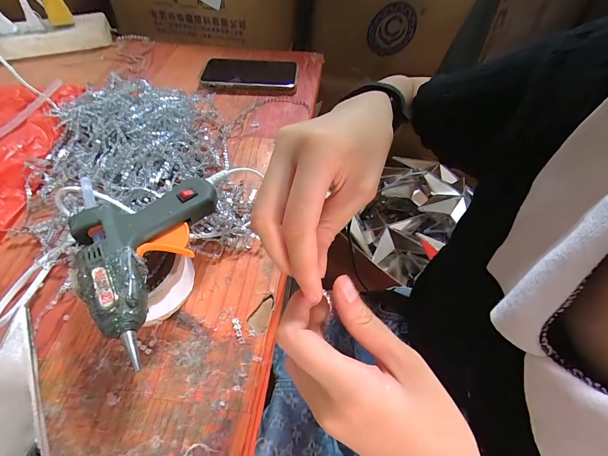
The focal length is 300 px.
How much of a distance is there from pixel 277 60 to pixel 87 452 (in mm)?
555

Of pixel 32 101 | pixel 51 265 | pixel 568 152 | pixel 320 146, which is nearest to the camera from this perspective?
pixel 320 146

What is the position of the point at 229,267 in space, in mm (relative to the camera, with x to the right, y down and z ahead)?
(-72, 38, 282)

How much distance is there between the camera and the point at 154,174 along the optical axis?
33.0 cm

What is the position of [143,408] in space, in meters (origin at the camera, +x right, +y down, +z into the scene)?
(-0.119, 0.133, 0.213)

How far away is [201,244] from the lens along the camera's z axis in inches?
11.59

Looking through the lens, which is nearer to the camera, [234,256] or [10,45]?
[234,256]

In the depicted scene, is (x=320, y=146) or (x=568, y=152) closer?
(x=320, y=146)

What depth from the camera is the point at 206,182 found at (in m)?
0.264

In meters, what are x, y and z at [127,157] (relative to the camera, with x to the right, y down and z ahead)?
(-0.205, -0.082, 0.340)

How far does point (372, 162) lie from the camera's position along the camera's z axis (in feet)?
0.564

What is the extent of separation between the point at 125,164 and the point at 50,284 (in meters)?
0.147

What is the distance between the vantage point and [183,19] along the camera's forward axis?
176.7 cm

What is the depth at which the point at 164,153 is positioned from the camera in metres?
0.340

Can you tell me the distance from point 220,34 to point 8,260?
209.8 centimetres

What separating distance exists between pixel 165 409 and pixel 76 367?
8.2cm

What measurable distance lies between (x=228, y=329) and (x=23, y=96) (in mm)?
475

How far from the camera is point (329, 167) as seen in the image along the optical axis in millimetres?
143

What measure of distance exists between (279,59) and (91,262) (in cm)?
46.4

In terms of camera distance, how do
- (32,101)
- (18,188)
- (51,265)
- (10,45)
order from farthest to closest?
1. (10,45)
2. (32,101)
3. (18,188)
4. (51,265)

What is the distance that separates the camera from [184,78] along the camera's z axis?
50.5 cm

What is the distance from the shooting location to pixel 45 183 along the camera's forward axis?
13.07 inches

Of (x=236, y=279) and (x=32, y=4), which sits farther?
(x=32, y=4)
